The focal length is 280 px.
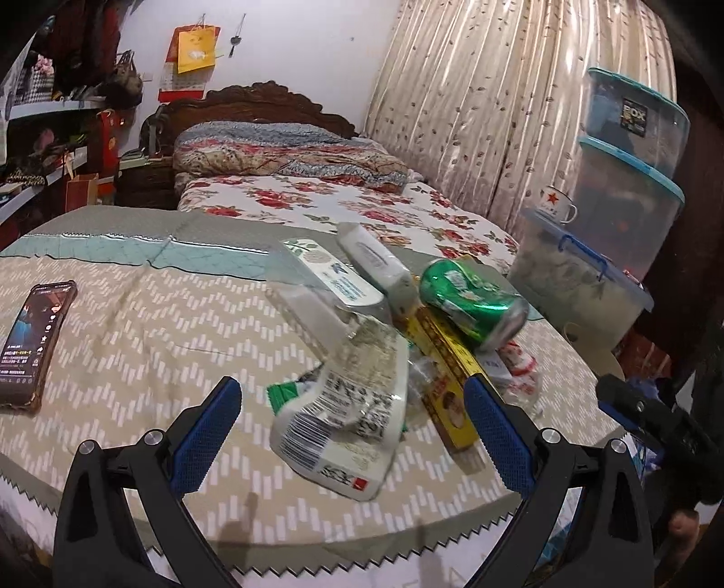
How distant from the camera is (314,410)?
6.55 inches

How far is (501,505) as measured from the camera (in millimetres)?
159

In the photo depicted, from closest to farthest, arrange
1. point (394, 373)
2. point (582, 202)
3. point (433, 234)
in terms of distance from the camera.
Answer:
point (394, 373) → point (582, 202) → point (433, 234)

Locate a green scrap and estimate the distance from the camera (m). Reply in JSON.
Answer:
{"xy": [288, 391], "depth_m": 0.200}

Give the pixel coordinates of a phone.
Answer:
(34, 342)

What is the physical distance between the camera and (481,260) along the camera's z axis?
2.991ft

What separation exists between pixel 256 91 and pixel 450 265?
226.3 centimetres

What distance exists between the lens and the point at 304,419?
0.533ft

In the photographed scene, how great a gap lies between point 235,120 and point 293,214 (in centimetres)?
156.6

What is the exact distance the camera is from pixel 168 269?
28.8 cm

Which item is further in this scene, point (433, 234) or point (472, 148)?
point (472, 148)

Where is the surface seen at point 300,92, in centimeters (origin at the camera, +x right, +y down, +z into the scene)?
(-45.2, -177.8, 180.5)

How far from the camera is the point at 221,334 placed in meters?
0.24

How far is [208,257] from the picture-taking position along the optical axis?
343 mm

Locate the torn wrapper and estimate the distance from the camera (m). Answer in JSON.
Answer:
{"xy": [344, 406], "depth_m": 0.167}

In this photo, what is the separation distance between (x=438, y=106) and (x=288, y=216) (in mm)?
1528

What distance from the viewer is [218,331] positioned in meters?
0.24

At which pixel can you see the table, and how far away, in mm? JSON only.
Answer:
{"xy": [135, 335], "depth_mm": 195}

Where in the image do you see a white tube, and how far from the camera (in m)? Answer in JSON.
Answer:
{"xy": [378, 263], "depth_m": 0.267}

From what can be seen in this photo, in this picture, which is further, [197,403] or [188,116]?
[188,116]

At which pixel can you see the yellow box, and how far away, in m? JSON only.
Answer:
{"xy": [445, 379], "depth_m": 0.211}

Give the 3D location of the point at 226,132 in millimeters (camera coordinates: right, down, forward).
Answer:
(-846, -1137, 1439)

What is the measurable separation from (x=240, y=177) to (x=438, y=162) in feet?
4.17
